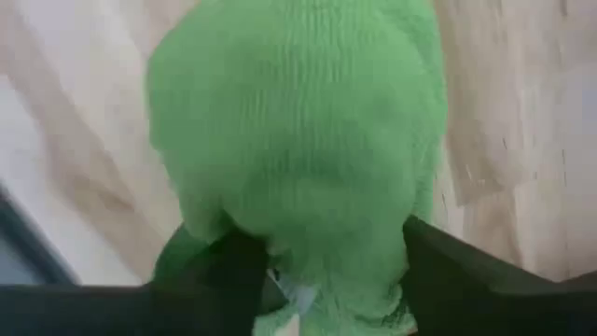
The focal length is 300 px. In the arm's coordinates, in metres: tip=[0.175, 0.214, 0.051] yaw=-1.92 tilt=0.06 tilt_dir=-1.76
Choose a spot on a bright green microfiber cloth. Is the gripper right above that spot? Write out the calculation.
Bright green microfiber cloth: at (298, 140)
Spot straight below the gripper: (329, 221)
Offset right in the picture ≈ -0.011 m
Offset up in the picture ≈ 0.034 m
Picture right, in the arm's axes = (cos(yaw), sin(yaw)) = (cos(-1.92), sin(-1.92)) = (-0.342, -0.940)
Picture up, in the arm's axes = (-sin(yaw), cos(yaw)) = (0.940, -0.342)
Move = offset right * picture right + offset up * picture up = -0.011 * (-0.342, -0.940) + 0.034 * (0.940, -0.342) = (0.036, -0.001) m
New position = tip + move = (0.175, 0.214) + (0.036, -0.001) = (0.211, 0.213) m
Distance to move = sqrt(0.036^2 + (-0.001)^2) = 0.036 m
Lined up (within 0.02 m)? 0.036 >= 0.02, so no
